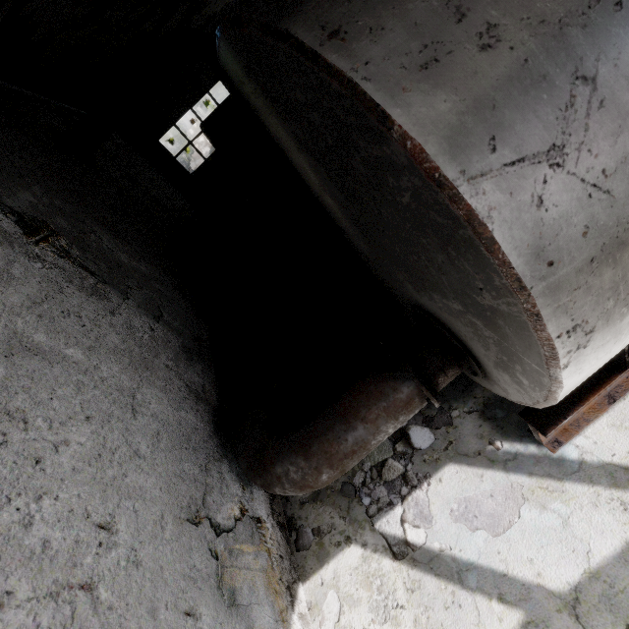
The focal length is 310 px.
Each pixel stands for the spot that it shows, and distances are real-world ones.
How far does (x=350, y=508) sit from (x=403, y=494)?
64 centimetres

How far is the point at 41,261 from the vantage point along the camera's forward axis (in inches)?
144

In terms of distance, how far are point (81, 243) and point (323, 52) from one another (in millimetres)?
4986

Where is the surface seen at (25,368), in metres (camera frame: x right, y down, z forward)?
(-2.32, 0.43, 2.52)

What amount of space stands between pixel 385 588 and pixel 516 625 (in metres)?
1.02

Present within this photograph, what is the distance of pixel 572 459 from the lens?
2598mm

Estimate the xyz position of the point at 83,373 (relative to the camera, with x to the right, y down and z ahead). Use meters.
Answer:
(-2.17, 0.56, 2.95)

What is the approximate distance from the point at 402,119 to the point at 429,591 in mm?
3419

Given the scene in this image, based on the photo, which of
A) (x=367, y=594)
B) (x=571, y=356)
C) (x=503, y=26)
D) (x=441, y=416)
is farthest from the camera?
(x=441, y=416)

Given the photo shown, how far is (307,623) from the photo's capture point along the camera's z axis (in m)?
2.95

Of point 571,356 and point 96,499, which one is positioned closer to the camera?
point 571,356

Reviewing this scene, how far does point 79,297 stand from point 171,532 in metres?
2.83

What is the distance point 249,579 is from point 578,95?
383cm

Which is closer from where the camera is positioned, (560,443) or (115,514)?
(115,514)

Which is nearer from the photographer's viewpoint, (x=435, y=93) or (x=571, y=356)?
(x=435, y=93)

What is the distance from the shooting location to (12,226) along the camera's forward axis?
3.68 metres

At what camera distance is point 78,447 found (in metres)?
2.40

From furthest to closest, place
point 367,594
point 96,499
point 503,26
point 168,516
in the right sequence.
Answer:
point 367,594 → point 168,516 → point 96,499 → point 503,26

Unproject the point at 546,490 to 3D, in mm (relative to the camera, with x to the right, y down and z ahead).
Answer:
(1901, 1443, 2572)

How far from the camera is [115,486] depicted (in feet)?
7.93

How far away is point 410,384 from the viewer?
265 cm

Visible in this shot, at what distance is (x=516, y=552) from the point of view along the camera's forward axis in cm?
246

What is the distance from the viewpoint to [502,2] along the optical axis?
107cm
